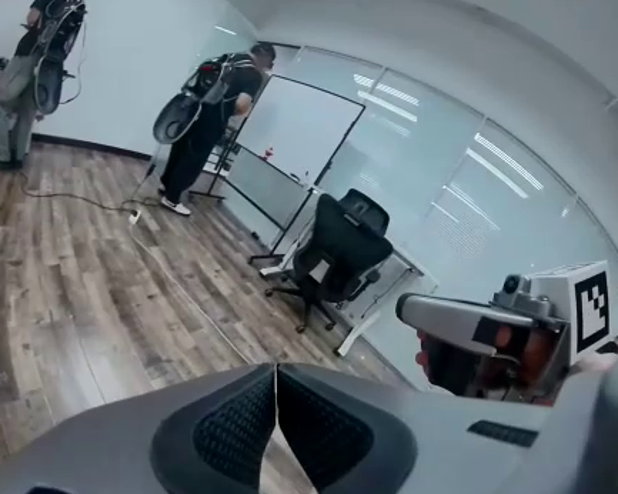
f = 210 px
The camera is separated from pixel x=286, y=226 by 7 feet.
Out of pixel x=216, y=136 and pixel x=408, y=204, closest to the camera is pixel x=216, y=136.
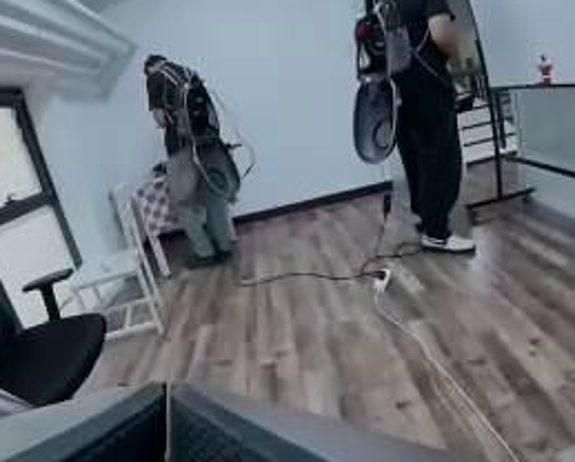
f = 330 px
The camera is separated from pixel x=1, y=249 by 5 feet.
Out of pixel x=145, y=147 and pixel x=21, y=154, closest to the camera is pixel x=21, y=154.
